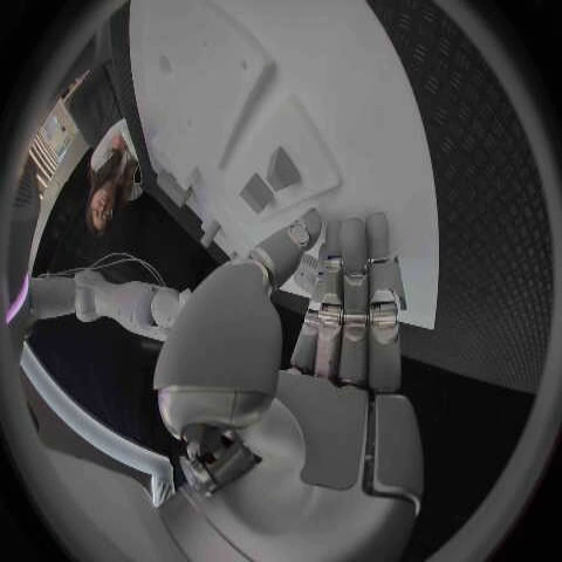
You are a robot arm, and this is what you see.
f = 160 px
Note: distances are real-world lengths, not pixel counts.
- Calculate the distance from the spot at pixel (290, 194) to the spot at pixel (225, 142).
- 6.7 cm.
- Calculate the distance from the spot at pixel (288, 155) to the spot at pixel (190, 122).
- 10.5 cm.
- Calculate the distance from the spot at pixel (376, 177) to the spot at pixel (398, 233).
- 3.9 cm.
